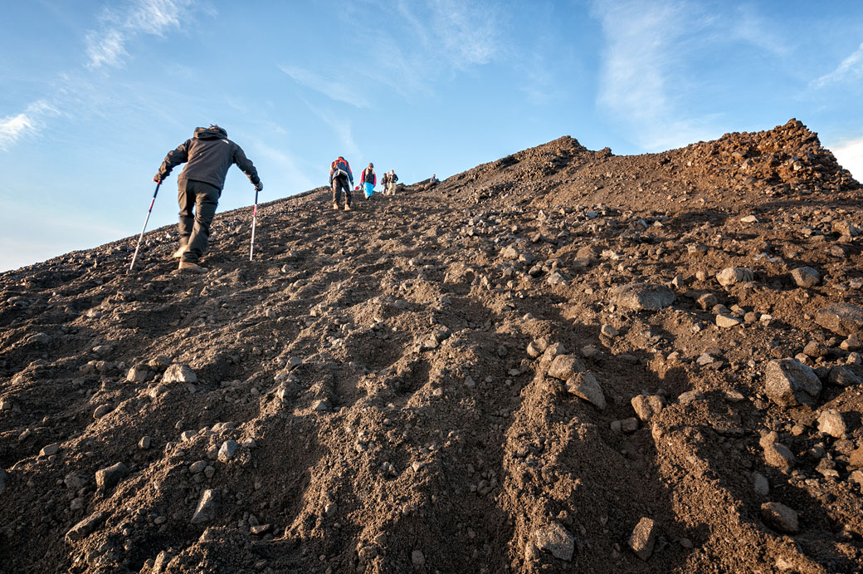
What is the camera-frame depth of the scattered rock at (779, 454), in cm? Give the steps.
Edges: (762, 435), (790, 471)
Actual span across the view ≈ 28.6 cm
Span in the image = √((790 − 762)² + (471 − 435)²) = 46 px
Focal length ≈ 410 px
Distance = focal length × actual span / span in the image = 410 × 28.6 / 46 = 254.9 cm
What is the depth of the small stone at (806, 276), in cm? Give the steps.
Edges: (791, 276), (820, 276)
Actual span across the view ≈ 28.4 cm
Span in the image = 820 − 791 = 29 px
Distance = focal length × actual span / span in the image = 410 × 28.4 / 29 = 401.5 cm
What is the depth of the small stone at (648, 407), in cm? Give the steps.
Edges: (631, 403), (663, 403)
Actual span across the view ≈ 23.7 cm
Span in the image = 663 − 631 = 32 px
Distance = focal length × actual span / span in the image = 410 × 23.7 / 32 = 303.7 cm
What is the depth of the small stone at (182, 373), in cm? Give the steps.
Edges: (161, 379), (197, 378)
Actual span across the view ≈ 33.1 cm
Span in the image = √((197 − 161)² + (379 − 378)²) = 36 px
Distance = focal length × actual span / span in the image = 410 × 33.1 / 36 = 377.0 cm
